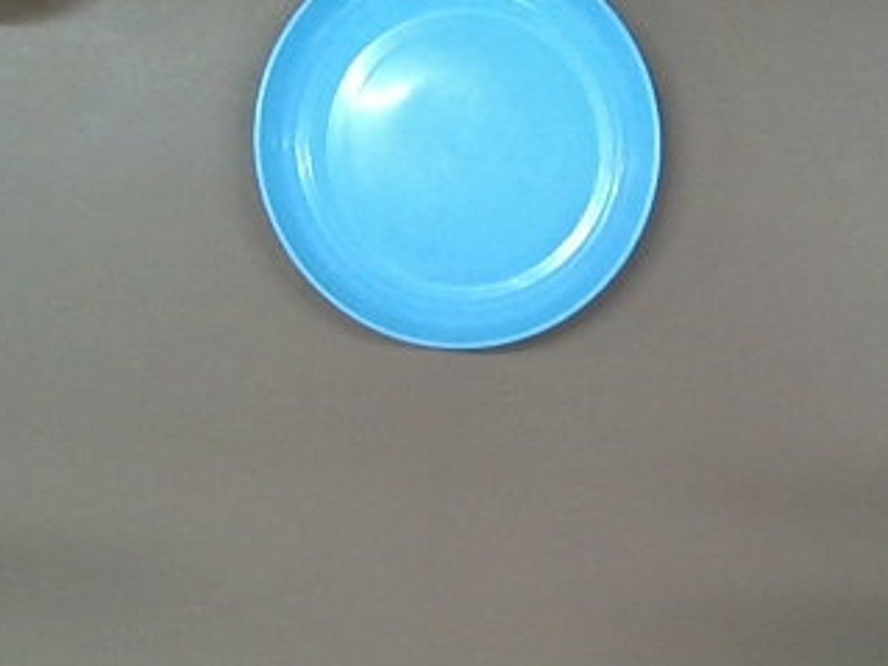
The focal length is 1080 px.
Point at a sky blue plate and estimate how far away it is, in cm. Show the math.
Location: (457, 137)
Opposite edges: (251, 142), (661, 142)
Size in the image = 661 − 251 = 410 px
Physical size ≈ 20.2 cm
Depth = focal length × physical size / size in the image = 1080 × 20.2 / 410 = 53.2 cm
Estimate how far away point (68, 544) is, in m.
0.58
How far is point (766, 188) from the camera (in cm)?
55.5
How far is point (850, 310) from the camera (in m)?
0.56
